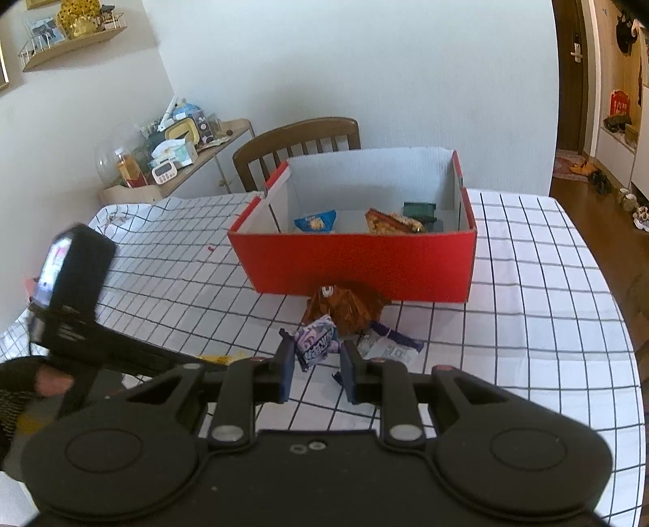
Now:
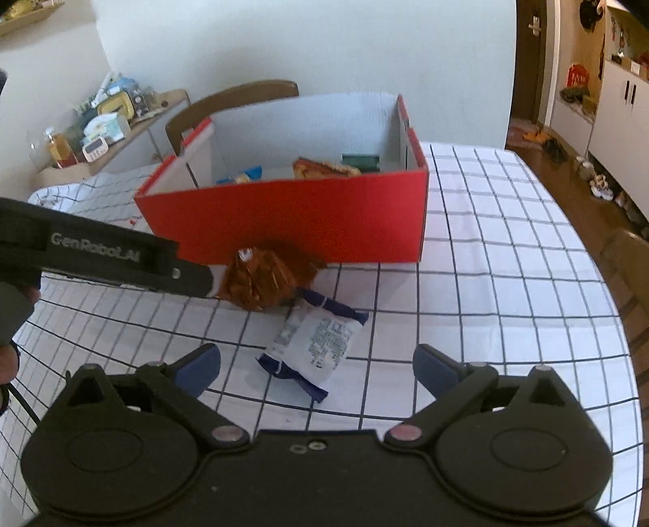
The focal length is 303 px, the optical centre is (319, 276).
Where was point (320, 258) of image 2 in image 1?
[386, 296]
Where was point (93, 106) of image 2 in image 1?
[160, 129]
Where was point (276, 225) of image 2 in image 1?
[353, 268]
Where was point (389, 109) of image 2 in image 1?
[445, 162]
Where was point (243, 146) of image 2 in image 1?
[316, 189]
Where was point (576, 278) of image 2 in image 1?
[598, 317]
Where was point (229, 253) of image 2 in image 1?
[309, 287]
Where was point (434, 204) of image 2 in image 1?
[481, 251]
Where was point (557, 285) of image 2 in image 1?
[580, 324]
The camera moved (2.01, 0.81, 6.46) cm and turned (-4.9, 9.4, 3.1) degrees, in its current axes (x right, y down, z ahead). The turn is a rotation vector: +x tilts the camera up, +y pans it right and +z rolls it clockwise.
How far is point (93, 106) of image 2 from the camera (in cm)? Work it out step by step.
Match in image 1: (160, 129)
Lens distortion: too large to triangulate
Estimated depth ~ 75.5 cm
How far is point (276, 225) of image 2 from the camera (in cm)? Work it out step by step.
Match in image 1: (353, 268)
Lens distortion: small
With the camera's turn undone = (353, 268) rotated by (4.9, -9.4, -3.1) degrees = (302, 242)
Disparity in x = 302 - 276 = 26 px
Pixels from centre = 302 - 319 = -17 px
Depth = (focal length * move right - pixels from centre * move ahead) / disparity = (303 * 2.01 - (-17) * 6.46) / 26 = (609.03 - (-109.82)) / 26 = 718.85 / 26 = 27.6 cm
